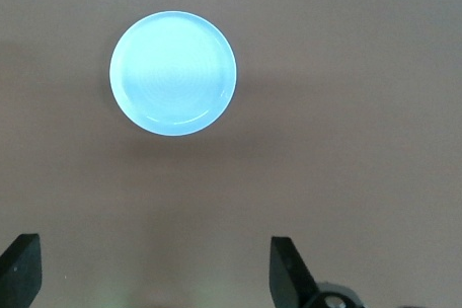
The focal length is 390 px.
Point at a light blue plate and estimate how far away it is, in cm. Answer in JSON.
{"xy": [172, 63], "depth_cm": 58.3}
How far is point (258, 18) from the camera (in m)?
0.57
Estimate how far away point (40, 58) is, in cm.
57.9
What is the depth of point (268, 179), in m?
0.64
